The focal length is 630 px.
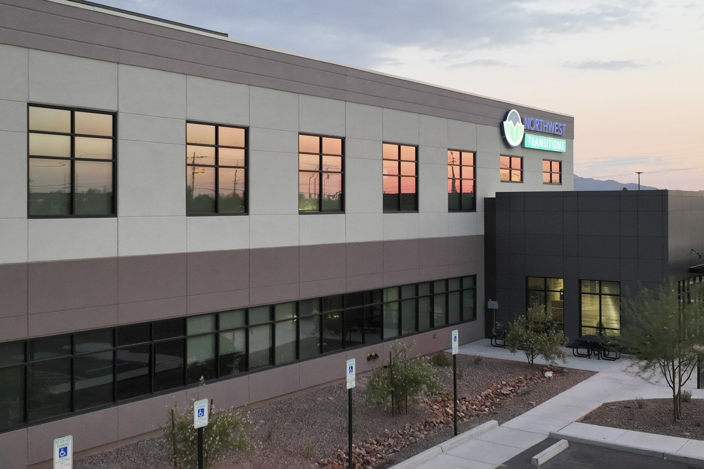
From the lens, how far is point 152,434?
49.9 ft

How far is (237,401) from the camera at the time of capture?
1720 centimetres

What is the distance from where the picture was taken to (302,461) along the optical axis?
1366cm

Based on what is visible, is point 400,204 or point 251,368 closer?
point 251,368

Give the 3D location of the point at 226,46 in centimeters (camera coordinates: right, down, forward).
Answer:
(-336, -506, 1697)

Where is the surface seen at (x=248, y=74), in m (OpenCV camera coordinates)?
(-2.88, -4.42, 17.52)

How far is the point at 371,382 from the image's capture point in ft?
55.3

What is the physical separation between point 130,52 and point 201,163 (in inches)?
128

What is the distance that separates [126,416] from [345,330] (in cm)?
791

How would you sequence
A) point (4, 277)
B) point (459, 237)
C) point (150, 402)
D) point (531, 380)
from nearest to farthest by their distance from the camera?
point (4, 277) < point (150, 402) < point (531, 380) < point (459, 237)

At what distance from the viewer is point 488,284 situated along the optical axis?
1081 inches

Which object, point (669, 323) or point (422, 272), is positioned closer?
point (669, 323)

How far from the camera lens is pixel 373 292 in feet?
71.6

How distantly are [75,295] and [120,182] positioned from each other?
2.77 m

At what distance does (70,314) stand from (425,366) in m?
8.95

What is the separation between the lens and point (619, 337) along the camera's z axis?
17047mm

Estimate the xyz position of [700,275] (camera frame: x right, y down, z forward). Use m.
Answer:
(14.65, 1.74, 26.58)

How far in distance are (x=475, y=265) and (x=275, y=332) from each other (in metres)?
11.5

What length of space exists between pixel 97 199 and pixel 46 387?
13.8 ft

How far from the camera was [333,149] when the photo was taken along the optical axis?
66.8 feet

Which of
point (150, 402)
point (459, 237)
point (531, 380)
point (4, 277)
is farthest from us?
point (459, 237)

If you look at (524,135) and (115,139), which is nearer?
(115,139)

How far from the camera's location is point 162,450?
556 inches
